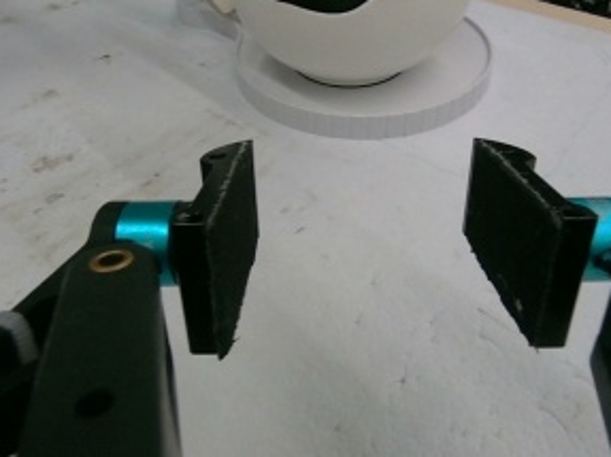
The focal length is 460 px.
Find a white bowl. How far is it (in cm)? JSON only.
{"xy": [354, 47], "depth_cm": 22.7}
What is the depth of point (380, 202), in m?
0.222
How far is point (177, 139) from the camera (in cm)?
26.1
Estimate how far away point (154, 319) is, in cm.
6.1
